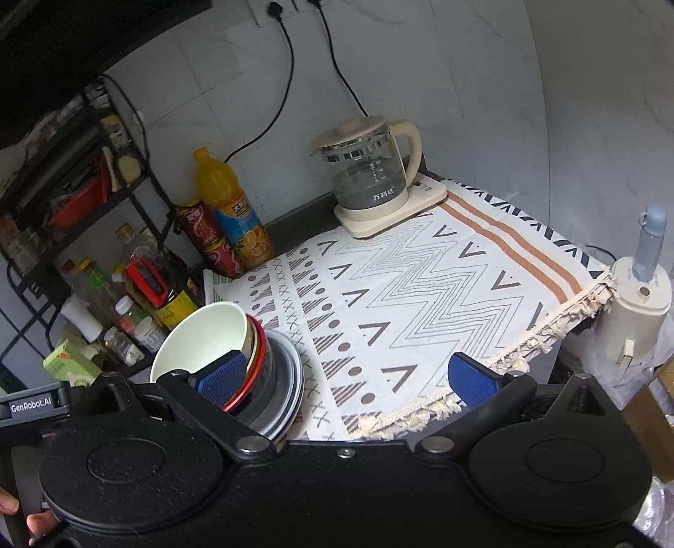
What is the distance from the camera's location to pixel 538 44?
0.64 meters

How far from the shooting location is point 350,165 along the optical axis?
1.770 feet

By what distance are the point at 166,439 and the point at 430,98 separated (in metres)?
0.83

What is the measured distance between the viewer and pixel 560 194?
3.132 ft

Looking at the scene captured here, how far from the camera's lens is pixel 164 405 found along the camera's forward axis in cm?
7.6

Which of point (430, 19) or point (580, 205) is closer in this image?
point (430, 19)

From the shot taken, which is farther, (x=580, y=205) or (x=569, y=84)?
(x=580, y=205)

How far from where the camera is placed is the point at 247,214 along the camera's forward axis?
1.984 ft

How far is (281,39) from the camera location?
0.50 metres

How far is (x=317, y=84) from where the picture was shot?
58.3cm

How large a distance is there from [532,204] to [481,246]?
29.55 inches

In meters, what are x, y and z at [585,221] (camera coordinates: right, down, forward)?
(0.876, -0.207, 0.890)

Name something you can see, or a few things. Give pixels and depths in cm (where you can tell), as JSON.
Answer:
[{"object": "kettle", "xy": [371, 173], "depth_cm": 54.2}, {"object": "juice bottle", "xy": [232, 211], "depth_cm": 58.0}, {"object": "cream jug", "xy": [636, 308]}, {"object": "green bowl", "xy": [202, 342], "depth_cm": 38.6}]

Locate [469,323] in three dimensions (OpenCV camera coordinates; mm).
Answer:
(161, 60, 385)

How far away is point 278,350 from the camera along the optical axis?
39.2 centimetres

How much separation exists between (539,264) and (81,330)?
0.86 metres

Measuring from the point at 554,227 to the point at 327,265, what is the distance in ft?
3.38

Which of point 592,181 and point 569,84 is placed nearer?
point 569,84
